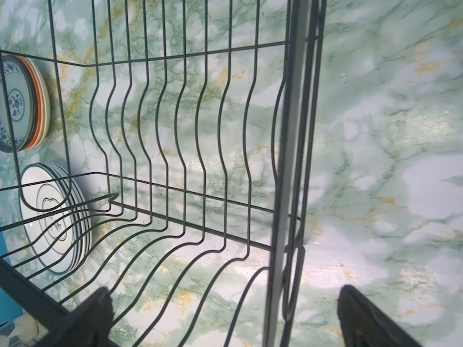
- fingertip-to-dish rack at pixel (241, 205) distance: 151 millimetres
